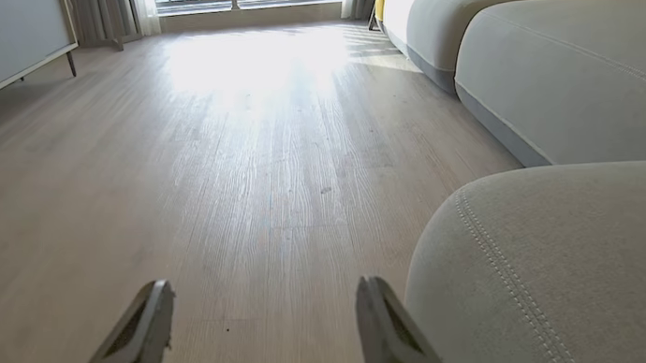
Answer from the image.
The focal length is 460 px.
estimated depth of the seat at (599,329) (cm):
29.3
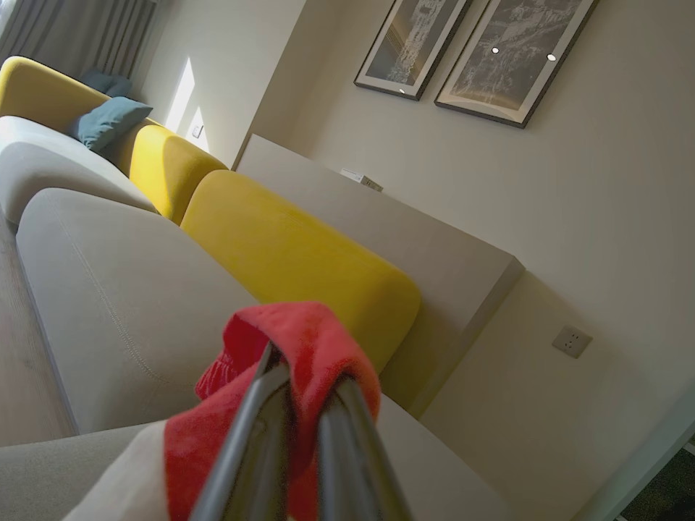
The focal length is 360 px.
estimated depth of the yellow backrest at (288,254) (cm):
109.5
